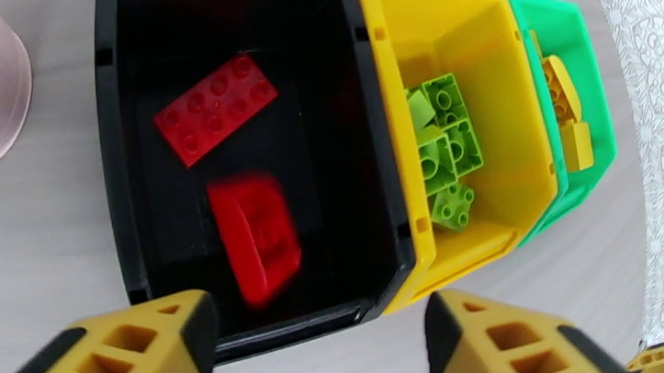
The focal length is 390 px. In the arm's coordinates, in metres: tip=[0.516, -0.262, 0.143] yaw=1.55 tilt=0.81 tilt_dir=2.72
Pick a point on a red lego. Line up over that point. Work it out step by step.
Red lego: at (213, 109)
Spot straight below the gripper: (239, 277)
Error right in the picture: about -0.013 m
Error up in the picture: about 0.084 m
Picture right, in the arm's axes = (cos(yaw), sin(yaw)) = (cos(1.55), sin(1.55)) = (0.021, 1.000)
Picture up, in the arm's axes = (-sin(yaw), cos(yaw)) = (-1.000, 0.021)
Move = error right * picture right + error up * picture up = -0.013 * (0.021, 1.000) + 0.084 * (-1.000, 0.021) = (-0.084, -0.011) m
Goal = tip + move = (0.516, -0.262) + (-0.084, -0.011) = (0.432, -0.273) m
Distance to move = sqrt((-0.084)^2 + (-0.011)^2) = 0.085 m
Lined up before the move (within 0.02 m)? 0.085 >= 0.02, so no
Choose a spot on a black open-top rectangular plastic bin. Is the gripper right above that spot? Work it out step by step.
Black open-top rectangular plastic bin: at (167, 29)
Spot straight below the gripper: (239, 277)
Error right in the picture: about -0.042 m
Error up in the picture: about 0.114 m
Picture right, in the arm's axes = (cos(yaw), sin(yaw)) = (cos(1.55), sin(1.55)) = (0.021, 1.000)
Picture up, in the arm's axes = (-sin(yaw), cos(yaw)) = (-1.000, 0.021)
Move = error right * picture right + error up * picture up = -0.042 * (0.021, 1.000) + 0.114 * (-1.000, 0.021) = (-0.115, -0.040) m
Goal = tip + move = (0.516, -0.262) + (-0.115, -0.040) = (0.401, -0.302) m
Distance to move = sqrt((-0.115)^2 + (-0.040)^2) = 0.122 m
Lined up (within 0.02 m)? 0.122 >= 0.02, so no
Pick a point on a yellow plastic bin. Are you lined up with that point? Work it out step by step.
Yellow plastic bin: at (430, 28)
Spot straight below the gripper: (239, 277)
Error right in the picture: about 0.121 m
Error up in the picture: about 0.153 m
Picture right, in the arm's axes = (cos(yaw), sin(yaw)) = (cos(1.55), sin(1.55)) = (0.021, 1.000)
Picture up, in the arm's axes = (-sin(yaw), cos(yaw)) = (-1.000, 0.021)
Move = error right * picture right + error up * picture up = 0.121 * (0.021, 1.000) + 0.153 * (-1.000, 0.021) = (-0.150, 0.124) m
Goal = tip + move = (0.516, -0.262) + (-0.150, 0.124) = (0.366, -0.138) m
Distance to move = sqrt((-0.150)^2 + 0.124^2) = 0.195 m
Lined up (within 0.02 m)? 0.195 >= 0.02, so no
